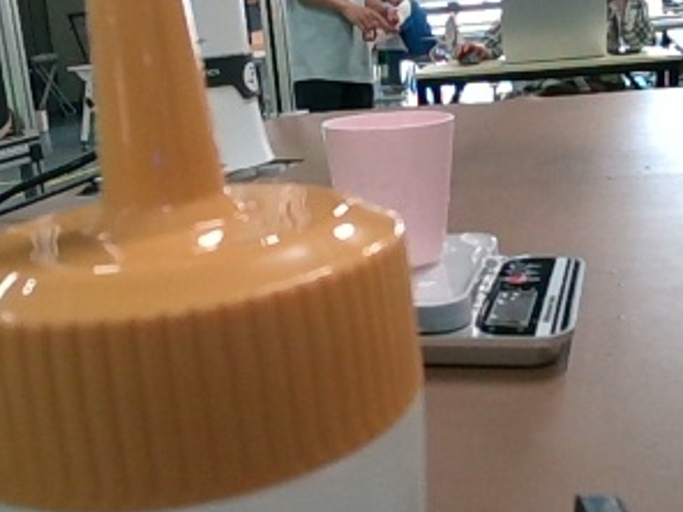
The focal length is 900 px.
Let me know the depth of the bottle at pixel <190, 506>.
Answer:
8.1 centimeters.
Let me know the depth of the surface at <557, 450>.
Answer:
37.1 centimeters.
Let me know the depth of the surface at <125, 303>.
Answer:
8.0 centimeters.
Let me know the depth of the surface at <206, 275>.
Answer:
8.2 centimeters.
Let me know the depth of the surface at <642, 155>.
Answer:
98.0 centimeters.
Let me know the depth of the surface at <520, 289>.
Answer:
51.1 centimeters.
